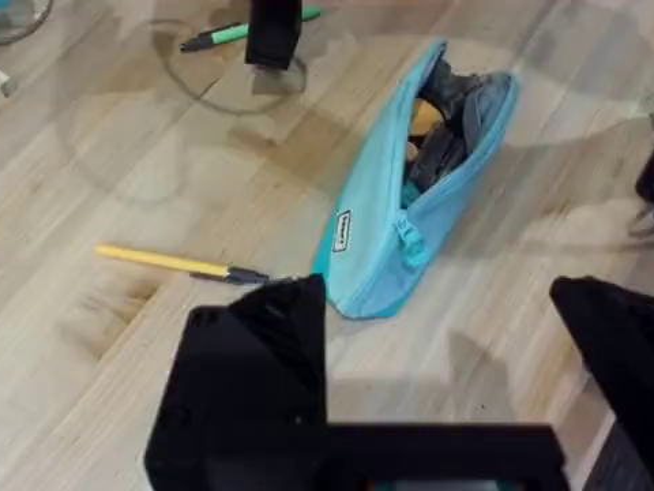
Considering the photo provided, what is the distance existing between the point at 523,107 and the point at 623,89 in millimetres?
105

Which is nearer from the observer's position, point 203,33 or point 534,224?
point 534,224

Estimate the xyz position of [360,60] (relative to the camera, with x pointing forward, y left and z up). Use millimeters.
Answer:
(488, -33, 181)

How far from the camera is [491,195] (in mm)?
446

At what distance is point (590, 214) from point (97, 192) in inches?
17.19

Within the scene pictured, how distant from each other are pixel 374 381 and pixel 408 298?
0.241ft

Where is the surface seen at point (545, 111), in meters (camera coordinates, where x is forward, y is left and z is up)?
(0.477, -0.210, 0.129)

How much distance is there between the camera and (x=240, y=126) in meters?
0.460

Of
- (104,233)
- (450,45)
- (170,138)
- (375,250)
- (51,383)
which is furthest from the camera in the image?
(450,45)

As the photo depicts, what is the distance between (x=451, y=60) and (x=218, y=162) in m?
0.250

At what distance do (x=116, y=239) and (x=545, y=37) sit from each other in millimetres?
458

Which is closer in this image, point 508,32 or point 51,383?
point 51,383

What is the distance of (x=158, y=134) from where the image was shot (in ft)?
1.491

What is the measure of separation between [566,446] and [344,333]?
0.190 metres

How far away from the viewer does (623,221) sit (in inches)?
17.44

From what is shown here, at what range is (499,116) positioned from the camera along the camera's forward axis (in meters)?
0.376

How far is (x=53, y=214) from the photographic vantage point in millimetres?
426

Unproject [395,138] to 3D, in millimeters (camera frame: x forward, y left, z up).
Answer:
(345, -48, 74)

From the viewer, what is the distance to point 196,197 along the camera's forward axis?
0.436 metres

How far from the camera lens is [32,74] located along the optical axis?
47.1 centimetres

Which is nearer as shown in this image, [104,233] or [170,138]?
[104,233]

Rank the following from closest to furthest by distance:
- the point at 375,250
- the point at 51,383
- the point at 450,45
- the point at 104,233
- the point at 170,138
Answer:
the point at 375,250 → the point at 51,383 → the point at 104,233 → the point at 170,138 → the point at 450,45

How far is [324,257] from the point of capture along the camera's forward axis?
1.297 feet
